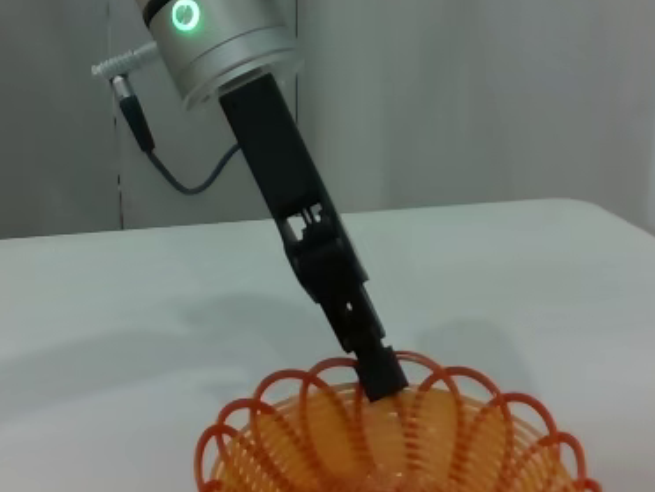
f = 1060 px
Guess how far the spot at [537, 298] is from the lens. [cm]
68.0
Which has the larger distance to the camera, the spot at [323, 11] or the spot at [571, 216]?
spot at [323, 11]
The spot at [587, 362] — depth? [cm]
59.9
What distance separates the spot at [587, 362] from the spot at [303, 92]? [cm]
143.1
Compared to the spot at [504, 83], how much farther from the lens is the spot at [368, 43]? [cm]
41.9
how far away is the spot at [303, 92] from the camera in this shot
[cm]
197.4
